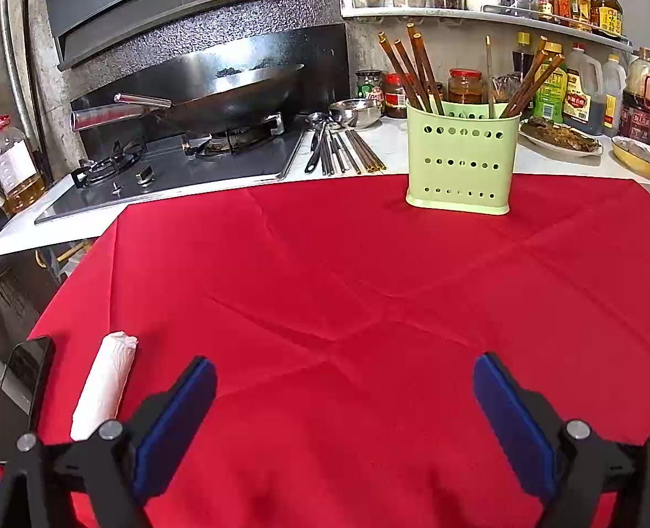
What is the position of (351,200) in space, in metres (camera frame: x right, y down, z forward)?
(0.036, -0.088, 0.463)

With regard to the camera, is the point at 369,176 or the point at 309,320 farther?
the point at 369,176

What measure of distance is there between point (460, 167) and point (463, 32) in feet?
1.982

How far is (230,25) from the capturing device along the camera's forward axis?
721 mm

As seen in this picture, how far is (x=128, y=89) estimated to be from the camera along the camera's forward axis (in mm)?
827

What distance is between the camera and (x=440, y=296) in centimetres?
30.5

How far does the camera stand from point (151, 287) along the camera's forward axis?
0.369 meters

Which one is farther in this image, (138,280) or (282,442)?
(138,280)

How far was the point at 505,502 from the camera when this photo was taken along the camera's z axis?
0.504ft

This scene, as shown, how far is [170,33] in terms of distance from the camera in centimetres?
72.5

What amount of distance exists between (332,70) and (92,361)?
834 mm

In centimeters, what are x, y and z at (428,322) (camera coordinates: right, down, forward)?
(8.9, 5.1, 28.2)

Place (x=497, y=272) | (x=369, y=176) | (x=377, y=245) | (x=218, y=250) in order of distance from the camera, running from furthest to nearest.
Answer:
1. (x=369, y=176)
2. (x=218, y=250)
3. (x=377, y=245)
4. (x=497, y=272)

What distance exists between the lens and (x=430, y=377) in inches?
9.46

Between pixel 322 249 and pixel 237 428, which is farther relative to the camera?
pixel 322 249

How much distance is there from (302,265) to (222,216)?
18.4 centimetres

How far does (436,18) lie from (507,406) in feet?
2.748

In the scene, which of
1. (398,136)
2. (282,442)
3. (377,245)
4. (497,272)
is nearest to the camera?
(282,442)

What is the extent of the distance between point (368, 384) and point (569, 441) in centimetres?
19.4

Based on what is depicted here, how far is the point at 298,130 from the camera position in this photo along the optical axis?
29.66 inches

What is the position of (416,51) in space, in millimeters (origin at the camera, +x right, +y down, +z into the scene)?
(82, -197, 262)

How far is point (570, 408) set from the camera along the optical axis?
191 millimetres

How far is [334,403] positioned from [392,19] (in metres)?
0.870
